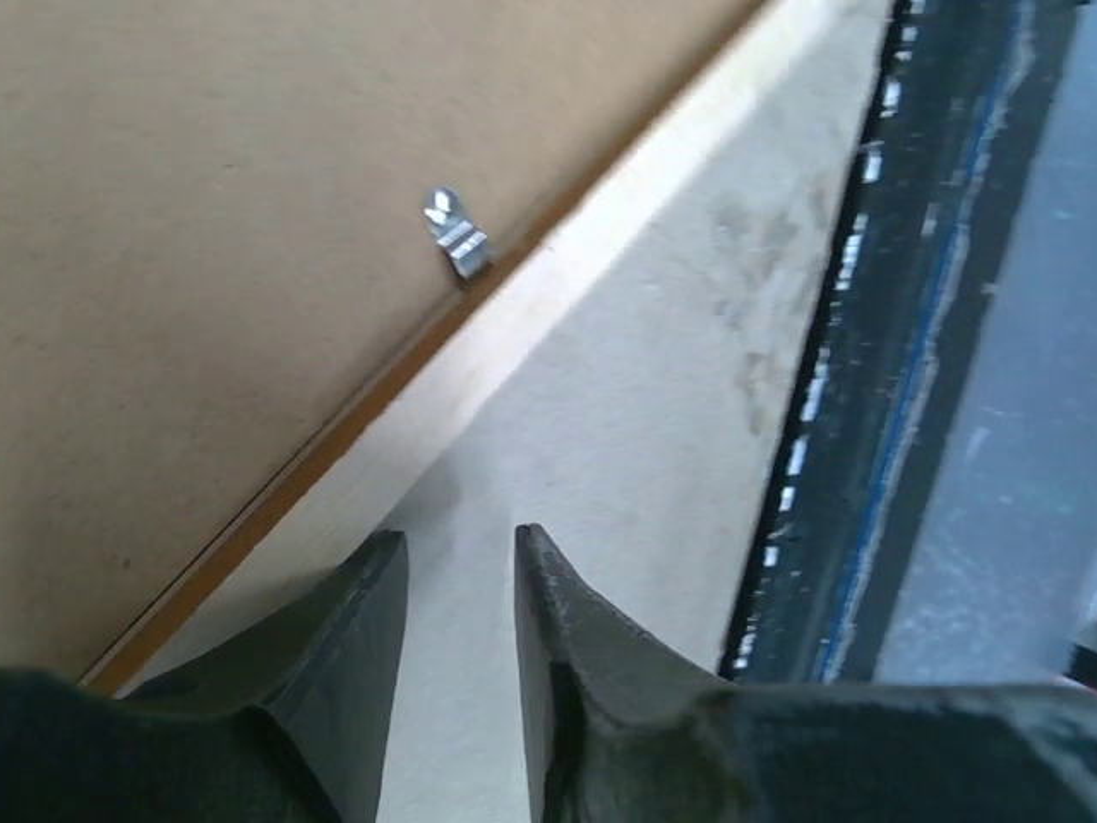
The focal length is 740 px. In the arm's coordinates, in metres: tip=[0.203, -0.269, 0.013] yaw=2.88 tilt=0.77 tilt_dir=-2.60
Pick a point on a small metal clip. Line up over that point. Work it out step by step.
Small metal clip: pixel (458, 235)
Where the gripper would land: (433, 524)
Offset right in the image ≈ 0.006 m
Offset up in the image ≈ 0.060 m
Image right, in the arm's axes = (cos(yaw), sin(yaw)) = (cos(2.88), sin(2.88)) = (-0.966, 0.259)
Image up, in the arm's axes = (-sin(yaw), cos(yaw)) = (-0.259, -0.966)
Move = offset right × image right + offset up × image up = 0.006 × (-0.966, 0.259) + 0.060 × (-0.259, -0.966) = (-0.021, -0.056) m
Target = tip + move = (0.203, -0.269) + (-0.021, -0.056) = (0.182, -0.325) m
Length of the move = √((-0.021)² + (-0.056)²) = 0.060 m
Lined up before moving (within 0.02 m)? 0.060 ≥ 0.02, so no
